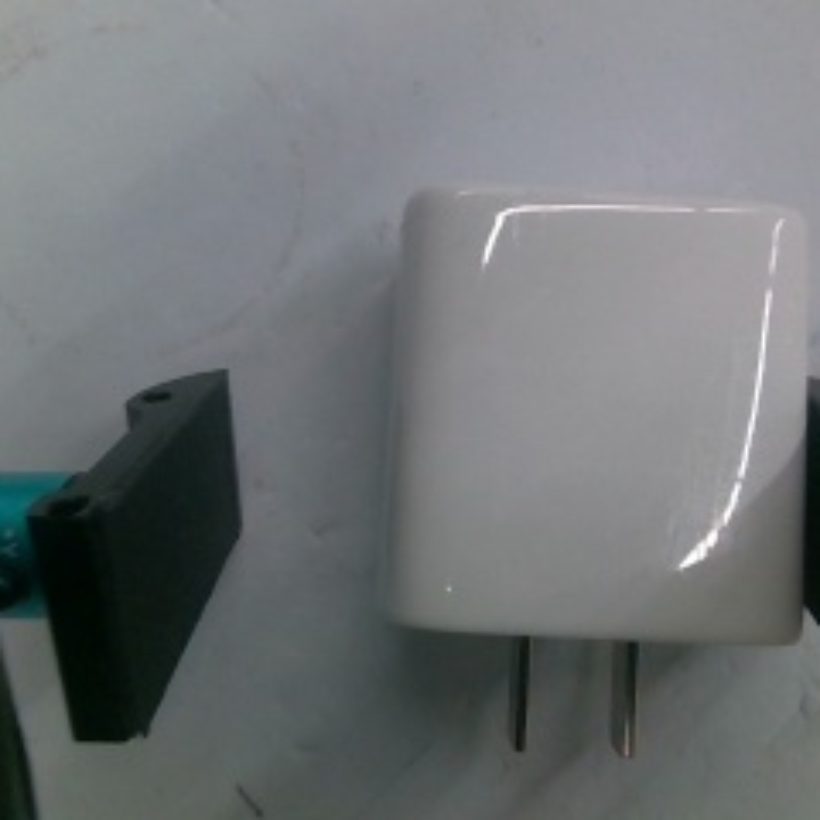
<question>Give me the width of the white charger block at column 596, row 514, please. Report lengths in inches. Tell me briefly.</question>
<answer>Somewhere near 1.7 inches.</answer>
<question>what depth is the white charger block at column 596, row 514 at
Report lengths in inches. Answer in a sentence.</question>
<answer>That's 3.2 inches.</answer>
